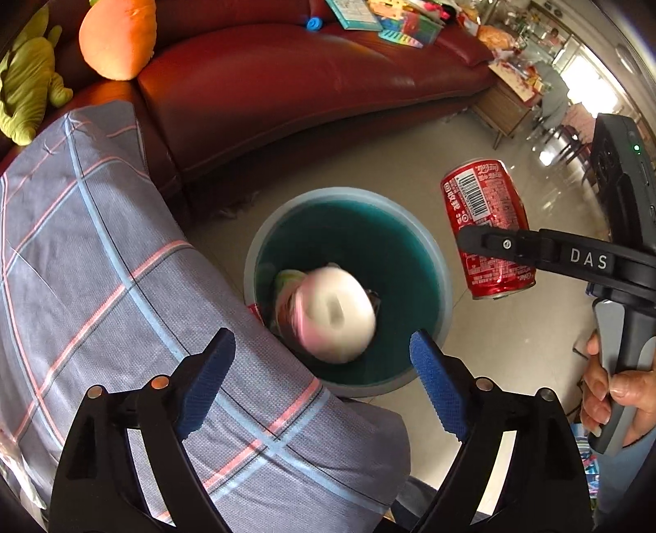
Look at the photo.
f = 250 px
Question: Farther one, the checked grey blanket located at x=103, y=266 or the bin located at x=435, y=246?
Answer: the bin

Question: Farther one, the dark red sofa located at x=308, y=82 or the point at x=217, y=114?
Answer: the dark red sofa located at x=308, y=82

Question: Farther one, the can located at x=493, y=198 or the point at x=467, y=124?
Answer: the point at x=467, y=124

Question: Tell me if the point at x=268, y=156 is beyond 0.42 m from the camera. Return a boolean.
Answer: True

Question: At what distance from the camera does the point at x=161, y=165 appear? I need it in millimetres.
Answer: About 331 mm from the camera.

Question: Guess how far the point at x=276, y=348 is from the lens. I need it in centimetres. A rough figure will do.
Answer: That's 17 cm.

